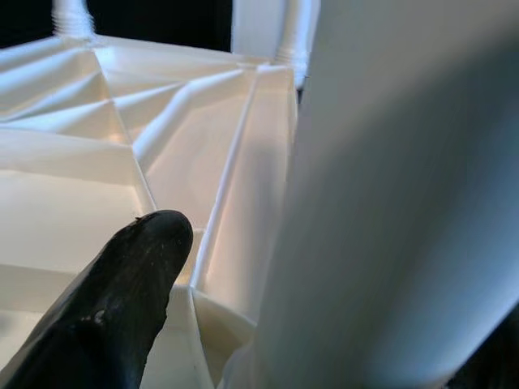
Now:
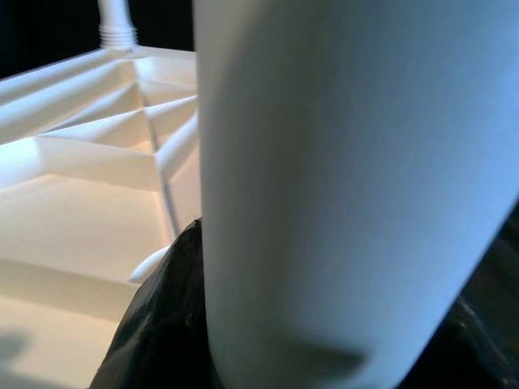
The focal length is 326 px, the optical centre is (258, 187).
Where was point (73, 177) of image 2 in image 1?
[36, 172]
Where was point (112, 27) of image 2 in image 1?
[66, 13]
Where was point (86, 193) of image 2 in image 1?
[53, 189]
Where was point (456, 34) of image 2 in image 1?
out of view
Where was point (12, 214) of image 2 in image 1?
out of view
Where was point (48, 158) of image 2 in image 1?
[5, 151]
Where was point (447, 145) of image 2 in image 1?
out of view
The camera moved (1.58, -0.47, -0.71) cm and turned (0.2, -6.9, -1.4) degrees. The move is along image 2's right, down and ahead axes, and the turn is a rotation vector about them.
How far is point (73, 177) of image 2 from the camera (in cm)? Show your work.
Match in image 1: (36, 172)
Lens distortion: small
Corrected for the turn = (36, 172) rotated by (-0.2, 6.9, 1.4) degrees = (90, 170)
Parallax in x = 90 - 73 = 17 px
Pixels from centre = 90 - 258 = -168 px
Depth = (focal length · move right - pixels from centre · move ahead) / parallax = (326 · 1.58 - (-168) · (-0.71)) / 17 = (515.08 - 119.28) / 17 = 395.8 / 17 = 23.3 cm
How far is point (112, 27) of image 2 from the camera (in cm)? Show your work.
Match in image 1: (66, 13)
Lens distortion: small
Corrected for the turn = (66, 13) rotated by (-0.2, 6.9, 1.4) degrees = (120, 21)
Parallax in x = 120 - 112 = 8 px, too small to triangulate
Depth by eye ≈ 44.5 cm
